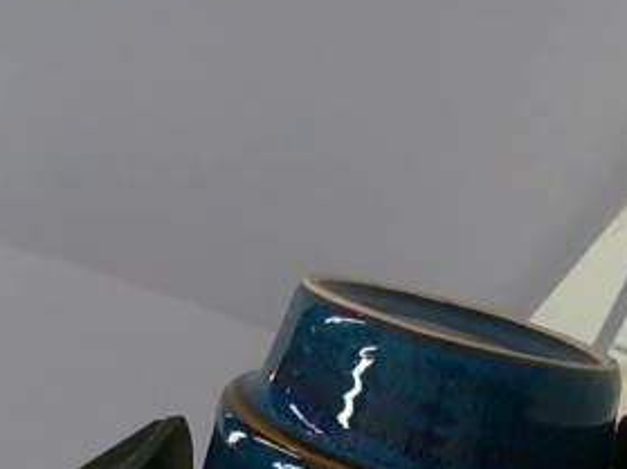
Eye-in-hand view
If you measured from the camera, would the spot at pixel (558, 357) or the spot at pixel (349, 230) be closer? -> spot at pixel (558, 357)
Range to the spot at pixel (470, 281)? Report lengths in cm. Number only. -> 94.3
camera to the spot at pixel (14, 256) distance pls
Report lengths in cm. Number only. -> 108.1
Straight-line distance, the spot at pixel (14, 256) to the spot at pixel (461, 295)? Report lengths in cm. Number only. -> 52.8
How much larger is the depth of the spot at pixel (461, 295) than that of the spot at pixel (279, 393)? Report lengths in cm. Number only. -> 84.1
Find the depth of the spot at pixel (326, 400). Report lengths in cm. Number only. -> 11.7
Measure the straight-line distance from the spot at pixel (279, 393) to the spot at pixel (326, 400). Report lengths in cm. Number only. -> 0.8
